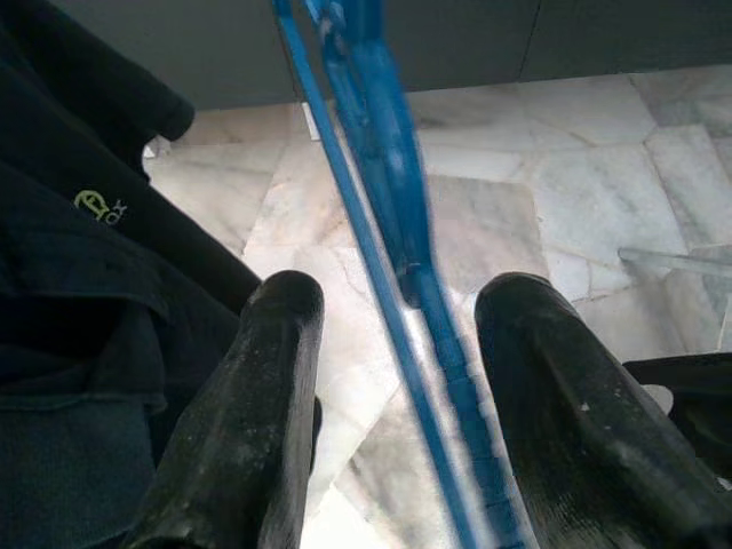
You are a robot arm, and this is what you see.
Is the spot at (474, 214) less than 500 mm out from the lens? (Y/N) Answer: N
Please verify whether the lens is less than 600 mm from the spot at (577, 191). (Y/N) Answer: N
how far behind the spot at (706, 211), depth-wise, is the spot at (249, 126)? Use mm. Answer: ~142 mm
